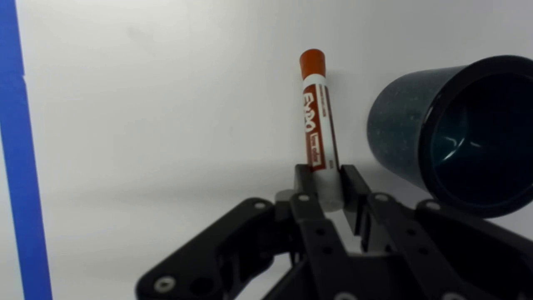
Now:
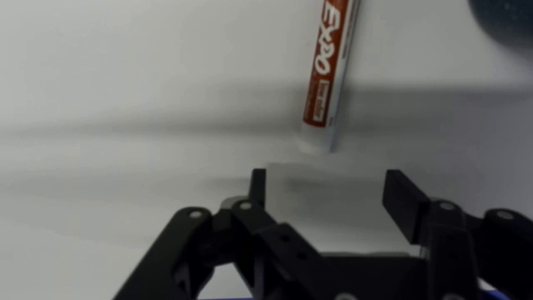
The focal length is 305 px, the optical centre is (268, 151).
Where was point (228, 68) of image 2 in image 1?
[238, 195]
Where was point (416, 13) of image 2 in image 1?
[344, 161]
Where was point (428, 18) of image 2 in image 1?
[352, 163]
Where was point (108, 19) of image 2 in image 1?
[171, 172]
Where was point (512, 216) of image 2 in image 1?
on the gripper
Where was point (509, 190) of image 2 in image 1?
hidden
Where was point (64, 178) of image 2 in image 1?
[130, 266]
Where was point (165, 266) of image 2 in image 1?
on the gripper
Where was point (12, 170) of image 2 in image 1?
[98, 262]
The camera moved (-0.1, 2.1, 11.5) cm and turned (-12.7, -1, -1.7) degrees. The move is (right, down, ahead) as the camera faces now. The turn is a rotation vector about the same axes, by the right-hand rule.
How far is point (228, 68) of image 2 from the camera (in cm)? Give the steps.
Match in image 1: (238, 195)
Lens distortion: small
With the camera's turn undone = (238, 195) rotated by (12.7, 1, 1.7) degrees = (243, 126)
Shift in y = 126 − 68 = 58 px
Pixels from centre = 126 − 151 = -25 px
Depth = (focal length × move down − pixels from centre × move ahead) / shift = (305 × 2.1 − (-25) × 11.5) / 58 = (640.5 − (-287.5)) / 58 = 928 / 58 = 16.0 cm
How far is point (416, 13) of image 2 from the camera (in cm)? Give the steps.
Match in image 1: (344, 161)
Lens distortion: small
With the camera's turn undone = (344, 161) rotated by (12.7, 1, 1.7) degrees = (352, 95)
Shift in y = 95 − 13 = 82 px
Pixels from centre = 95 − 151 = -56 px
Depth = (focal length × move down − pixels from centre × move ahead) / shift = (305 × 2.1 − (-56) × 11.5) / 82 = (640.5 − (-644)) / 82 = 1284.5 / 82 = 15.7 cm
